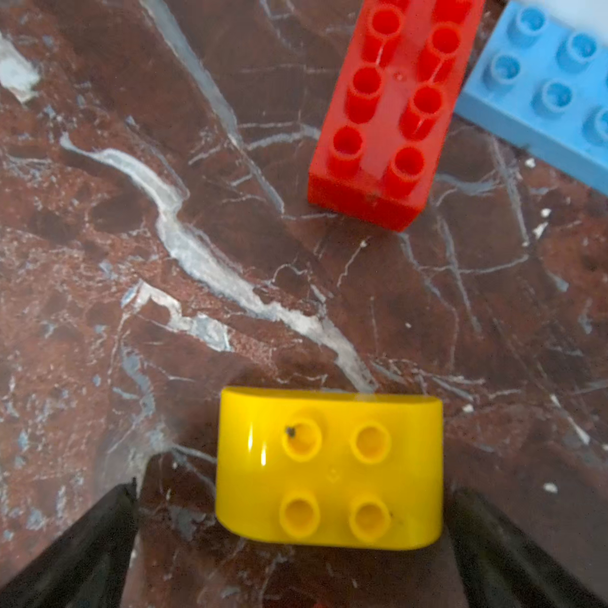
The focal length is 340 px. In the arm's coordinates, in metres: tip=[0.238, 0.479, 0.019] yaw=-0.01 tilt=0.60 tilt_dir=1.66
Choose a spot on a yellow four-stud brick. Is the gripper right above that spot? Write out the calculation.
Yellow four-stud brick: at (329, 468)
Spot straight below the gripper: (284, 502)
Offset right in the picture ~ 0.012 m
Offset up in the picture ~ 0.012 m
Picture right, in the arm's axes = (cos(yaw), sin(yaw)) = (cos(-0.01), sin(-0.01)) = (1.000, -0.010)
Picture up, in the arm's axes = (-sin(yaw), cos(yaw)) = (0.010, 1.000)
Move = offset right * picture right + offset up * picture up = 0.012 * (1.000, -0.010) + 0.012 * (0.010, 1.000) = (0.012, 0.012) m
Goal = tip + move = (0.238, 0.479) + (0.012, 0.012) = (0.250, 0.491) m
Distance to move = sqrt(0.012**2 + 0.012**2) = 0.017 m
Lined up (within 0.02 m)? 0.017 < 0.02, so yes
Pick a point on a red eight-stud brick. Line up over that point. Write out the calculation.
Red eight-stud brick: at (388, 110)
Spot straight below the gripper: (284, 502)
Offset right in the picture ~ 0.029 m
Offset up in the picture ~ 0.098 m
Picture right, in the arm's axes = (cos(yaw), sin(yaw)) = (cos(-0.01), sin(-0.01)) = (1.000, -0.010)
Picture up, in the arm's axes = (-sin(yaw), cos(yaw)) = (0.010, 1.000)
Move = offset right * picture right + offset up * picture up = 0.029 * (1.000, -0.010) + 0.098 * (0.010, 1.000) = (0.030, 0.098) m
Goal = tip + move = (0.238, 0.479) + (0.030, 0.098) = (0.268, 0.577) m
Distance to move = sqrt(0.030**2 + 0.098**2) = 0.102 m
Lined up before moving (within 0.02 m)? 0.102 >= 0.02, so no
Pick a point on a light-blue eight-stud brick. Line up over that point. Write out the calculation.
Light-blue eight-stud brick: at (583, 101)
Spot straight below the gripper: (284, 502)
Offset right in the picture ~ 0.088 m
Offset up in the picture ~ 0.107 m
Picture right, in the arm's axes = (cos(yaw), sin(yaw)) = (cos(-0.01), sin(-0.01)) = (1.000, -0.010)
Picture up, in the arm's axes = (-sin(yaw), cos(yaw)) = (0.010, 1.000)
Move = offset right * picture right + offset up * picture up = 0.088 * (1.000, -0.010) + 0.107 * (0.010, 1.000) = (0.089, 0.106) m
Goal = tip + move = (0.238, 0.479) + (0.089, 0.106) = (0.327, 0.585) m
Distance to move = sqrt(0.089**2 + 0.106**2) = 0.138 m
Lined up before moving (within 0.02 m)? 0.138 >= 0.02, so no
